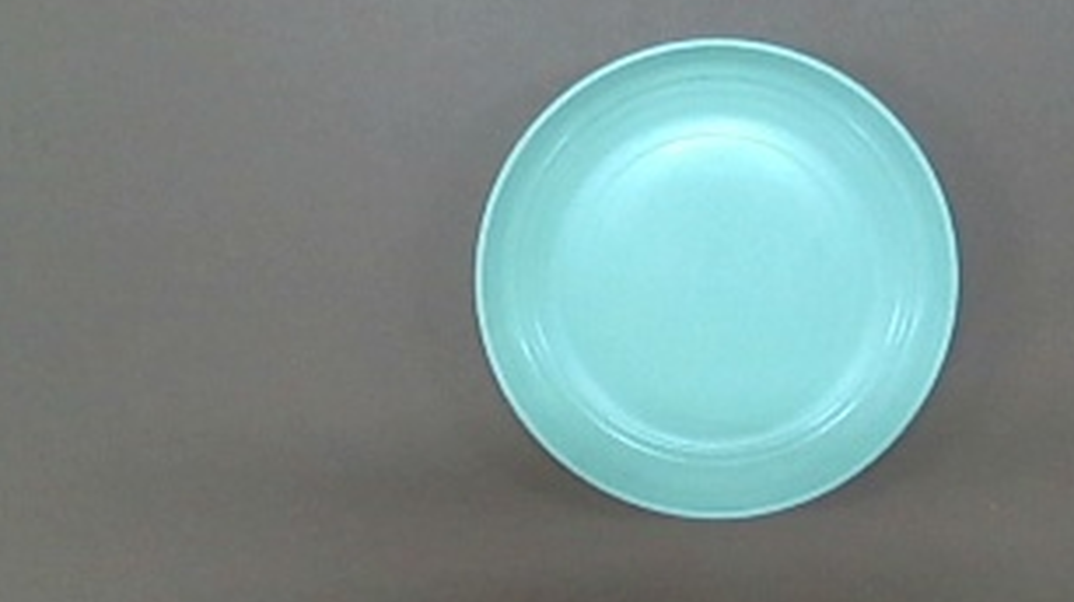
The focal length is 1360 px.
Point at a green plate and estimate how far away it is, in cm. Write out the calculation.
Position in the image: (715, 239)
Edges: (477, 278), (956, 278)
Size in the image = 956 - 477 = 479 px
Physical size ~ 19.6 cm
Depth = focal length * physical size / size in the image = 1360 * 19.6 / 479 = 55.6 cm
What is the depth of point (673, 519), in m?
0.59
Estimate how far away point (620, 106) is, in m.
0.56
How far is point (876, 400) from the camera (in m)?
0.56
